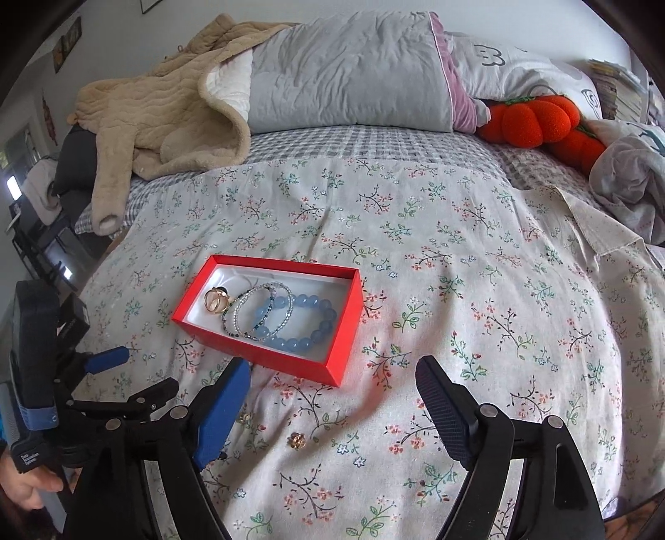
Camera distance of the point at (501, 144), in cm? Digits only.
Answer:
52.4
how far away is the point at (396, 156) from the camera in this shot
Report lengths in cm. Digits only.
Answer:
42.1
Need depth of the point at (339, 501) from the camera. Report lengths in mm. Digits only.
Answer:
152
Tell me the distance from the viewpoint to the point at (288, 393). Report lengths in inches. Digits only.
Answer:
8.4
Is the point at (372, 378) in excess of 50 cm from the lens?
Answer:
No.
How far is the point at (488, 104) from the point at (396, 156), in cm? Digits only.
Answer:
43.5
